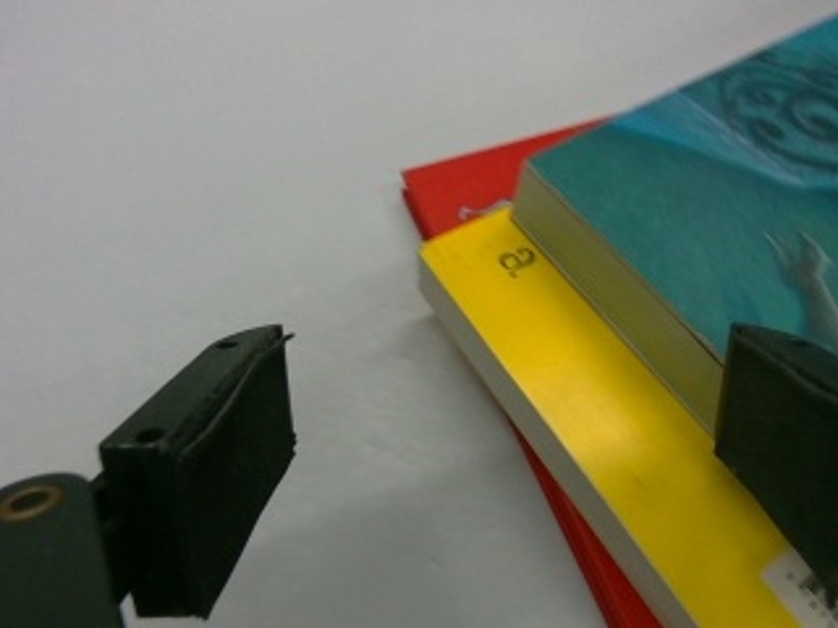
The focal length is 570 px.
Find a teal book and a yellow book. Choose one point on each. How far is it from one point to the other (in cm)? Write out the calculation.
Teal book: at (786, 202), depth ≈ 13.4 cm
Yellow book: at (713, 569), depth ≈ 10.5 cm
Offset across the image ≈ 8.0 cm
Depth offset = 13.4 - 10.5 = 2.9 cm
Total distance = sqrt(offset across the image^2 + depth offset^2) = sqrt(8.0^2 + 2.9^2) = 8.5 cm
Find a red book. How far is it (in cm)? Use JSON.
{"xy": [454, 189], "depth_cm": 17.3}
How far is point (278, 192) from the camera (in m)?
0.19
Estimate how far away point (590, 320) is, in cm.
13.4
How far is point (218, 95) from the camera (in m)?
0.21
